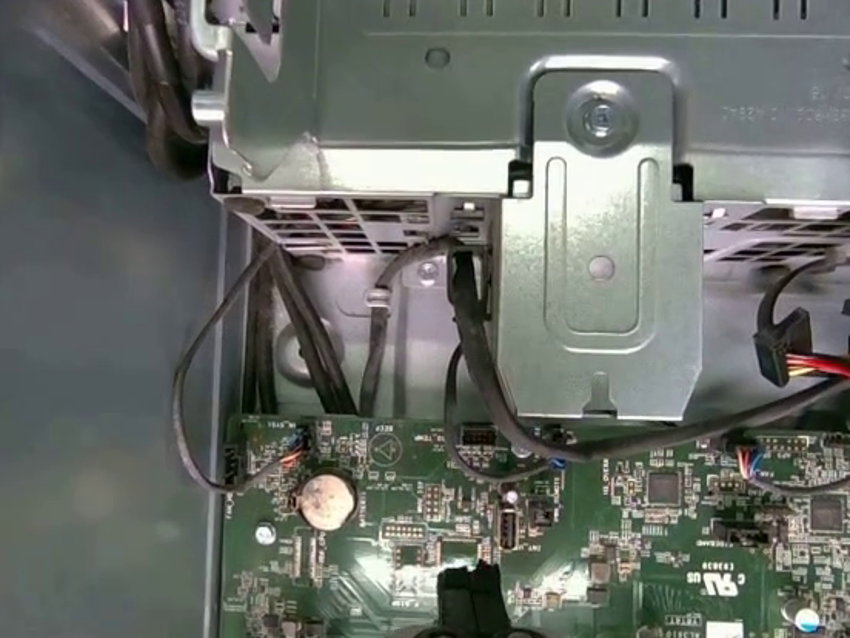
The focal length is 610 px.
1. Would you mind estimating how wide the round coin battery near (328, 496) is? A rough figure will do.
2 centimeters, roughly.
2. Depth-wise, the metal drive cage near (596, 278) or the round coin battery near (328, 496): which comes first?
The metal drive cage is in front.
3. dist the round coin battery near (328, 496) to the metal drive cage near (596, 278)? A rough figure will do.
The distance is about 13 centimeters.
